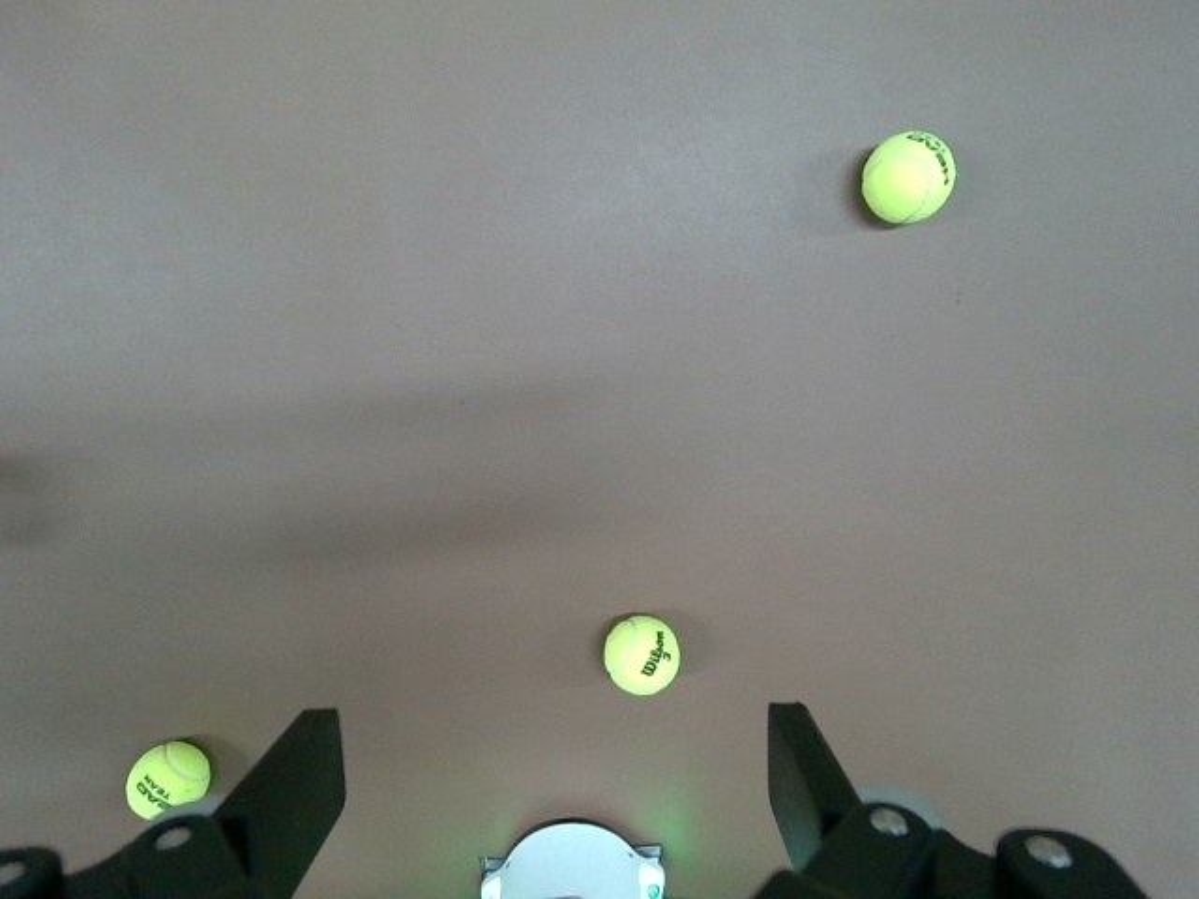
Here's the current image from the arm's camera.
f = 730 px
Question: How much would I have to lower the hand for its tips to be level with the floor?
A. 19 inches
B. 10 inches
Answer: A

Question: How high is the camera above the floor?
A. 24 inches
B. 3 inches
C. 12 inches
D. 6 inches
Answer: A

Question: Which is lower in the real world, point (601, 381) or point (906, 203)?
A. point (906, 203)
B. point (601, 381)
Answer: B

